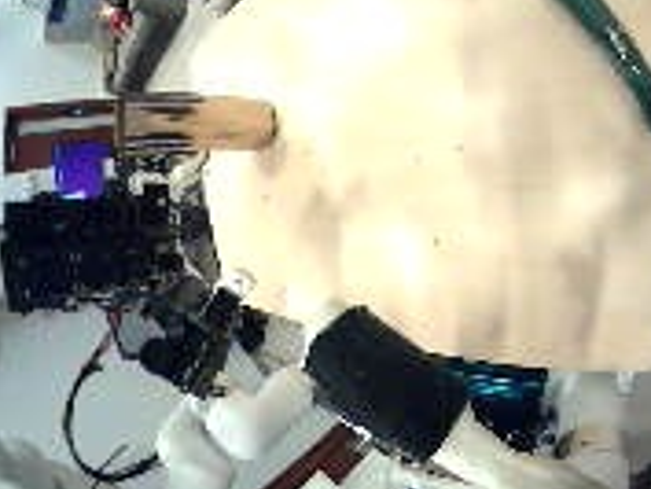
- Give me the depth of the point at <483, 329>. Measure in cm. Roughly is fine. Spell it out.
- Thirty-five centimetres
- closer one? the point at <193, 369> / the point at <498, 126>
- The point at <193, 369>
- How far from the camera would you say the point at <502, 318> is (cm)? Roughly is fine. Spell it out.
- Thirty-three centimetres
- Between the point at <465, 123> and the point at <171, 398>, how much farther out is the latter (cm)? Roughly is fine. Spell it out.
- One hundred forty-two centimetres
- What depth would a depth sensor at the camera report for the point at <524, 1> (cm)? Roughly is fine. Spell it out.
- Twenty centimetres
